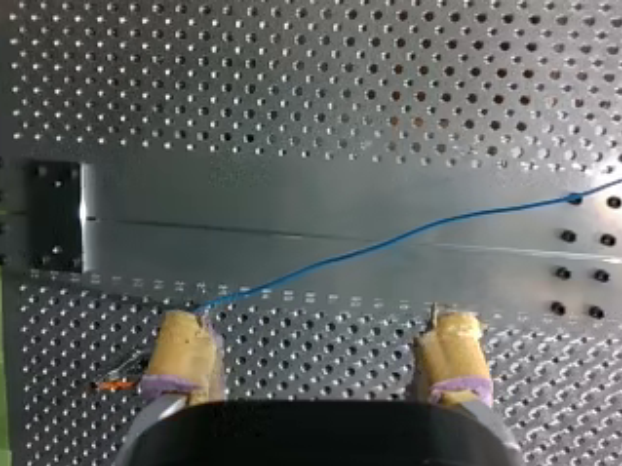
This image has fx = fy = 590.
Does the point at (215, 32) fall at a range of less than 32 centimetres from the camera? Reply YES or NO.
NO.

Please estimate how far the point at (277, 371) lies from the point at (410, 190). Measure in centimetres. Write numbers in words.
Twenty centimetres.

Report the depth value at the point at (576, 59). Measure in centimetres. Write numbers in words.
Forty-five centimetres.

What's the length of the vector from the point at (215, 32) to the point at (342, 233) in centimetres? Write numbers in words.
Twenty centimetres.

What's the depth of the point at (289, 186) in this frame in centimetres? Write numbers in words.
Fifty centimetres.

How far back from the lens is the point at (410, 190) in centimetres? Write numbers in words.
Forty-nine centimetres.

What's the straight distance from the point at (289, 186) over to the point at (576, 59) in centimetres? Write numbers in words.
Twenty-four centimetres.

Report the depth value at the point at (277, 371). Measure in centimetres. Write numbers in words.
Fifty-three centimetres.

